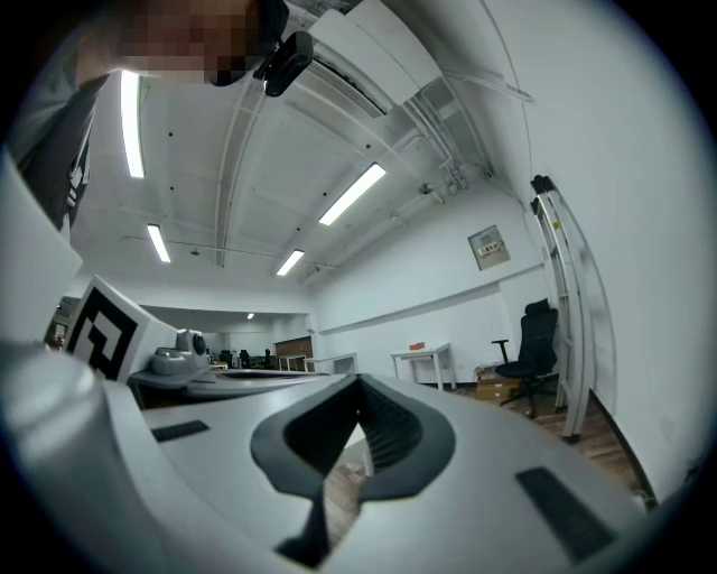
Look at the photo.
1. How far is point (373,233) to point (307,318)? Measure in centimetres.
Around 335.9 centimetres.
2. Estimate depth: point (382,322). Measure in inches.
Close to 134.8 inches.
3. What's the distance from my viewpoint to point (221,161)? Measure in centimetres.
Approximately 150.8 centimetres.
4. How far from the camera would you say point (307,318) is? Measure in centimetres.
Estimated at 516.2 centimetres.
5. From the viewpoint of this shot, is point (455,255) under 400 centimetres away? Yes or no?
Yes
